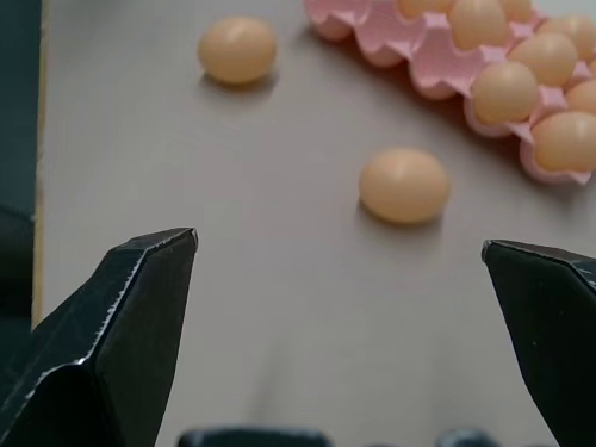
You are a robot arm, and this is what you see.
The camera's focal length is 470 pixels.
From the camera's point of view, is the spot at pixel (122, 421) more than 10 cm away? True or false? Answer: false
Please report the distance between the lens and the spot at pixel (471, 70). Answer: 28.9 cm
At what distance from the camera does the spot at pixel (382, 254) appear? Answer: 23.8 cm
Camera-to-spot at pixel (51, 249) range? Answer: 22.6 cm
